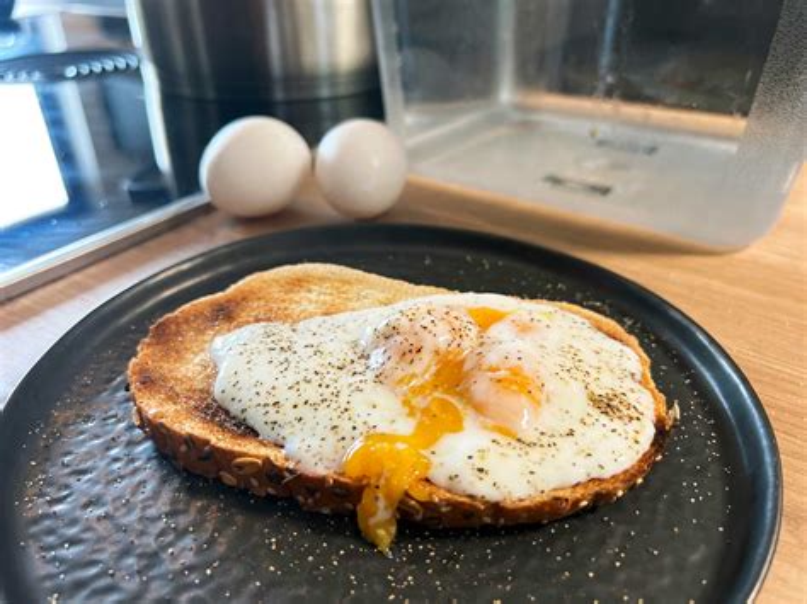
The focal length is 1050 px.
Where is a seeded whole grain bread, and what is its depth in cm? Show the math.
Position in the image: (266, 463)
Endpoints: (133, 361), (649, 468)
Size in pixels = √((649 − 133)² + (468 − 361)²) = 527 px
True size ≈ 15.1 cm
Distance from the camera = focal length × true size / size in pixels = 1050 × 15.1 / 527 = 30.1 cm
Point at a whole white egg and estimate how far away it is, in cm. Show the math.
Position in the image: (254, 165)
Endpoints: (203, 188), (307, 143)
Size in pixels = √((307 − 203)² + (188 − 143)²) = 113 px
True size ≈ 4.4 cm
Distance from the camera = focal length × true size / size in pixels = 1050 × 4.4 / 113 = 40.9 cm
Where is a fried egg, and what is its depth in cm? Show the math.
Position in the image: (440, 397)
Endpoints: (215, 387), (651, 407)
Size in pixels = √((651 − 215)² + (407 − 387)²) = 436 px
True size ≈ 12.2 cm
Distance from the camera = focal length × true size / size in pixels = 1050 × 12.2 / 436 = 29.4 cm
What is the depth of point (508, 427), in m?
0.283
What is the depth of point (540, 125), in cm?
48.3
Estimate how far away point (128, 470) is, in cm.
29.2
